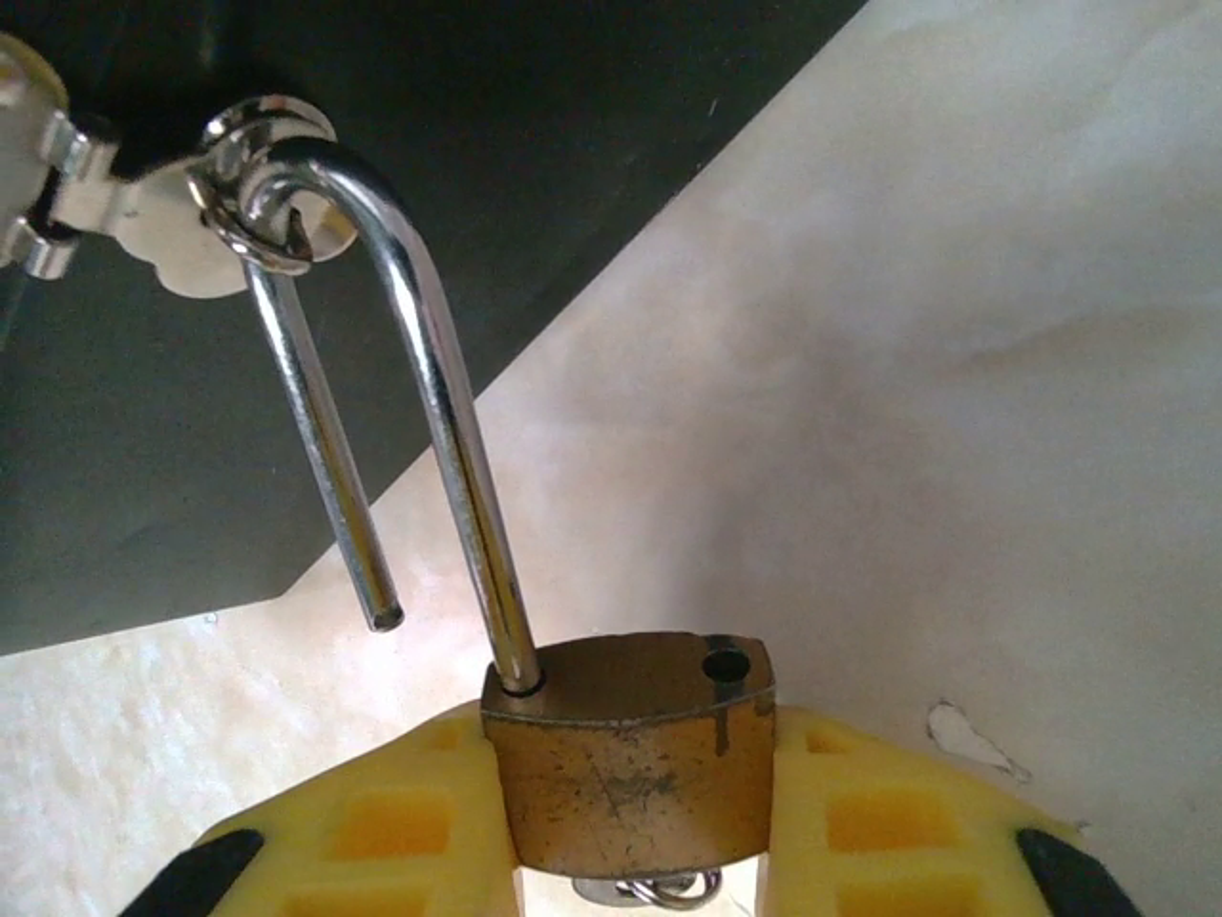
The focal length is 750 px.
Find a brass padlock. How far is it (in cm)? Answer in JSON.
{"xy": [634, 763], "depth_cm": 7.6}
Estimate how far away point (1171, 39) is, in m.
0.073
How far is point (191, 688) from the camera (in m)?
0.204
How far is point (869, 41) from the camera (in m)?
0.090
